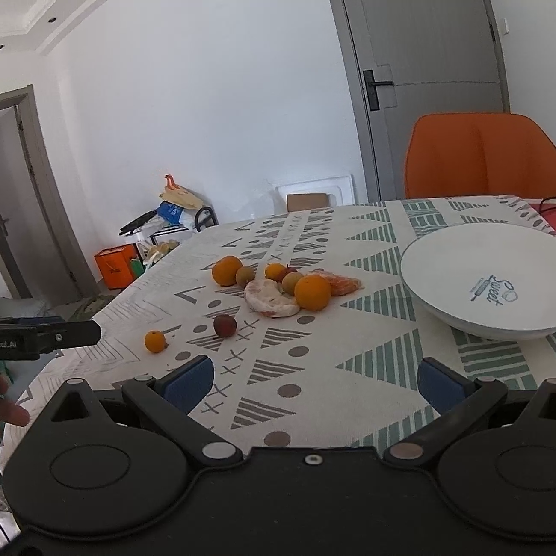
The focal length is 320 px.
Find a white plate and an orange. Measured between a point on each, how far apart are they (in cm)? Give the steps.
White plate: pixel (493, 280), depth ≈ 30.3 cm
Orange: pixel (312, 290), depth ≈ 32.4 cm
Difference across the image ≈ 19.2 cm
Depth difference = 32.4 - 30.3 = 2.1 cm
Distance = √(difference across the image² + depth difference²) = √(19.2² + 2.1²) = 19.3 cm
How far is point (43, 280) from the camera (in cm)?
227.7
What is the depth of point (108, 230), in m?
2.264
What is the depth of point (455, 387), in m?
0.094
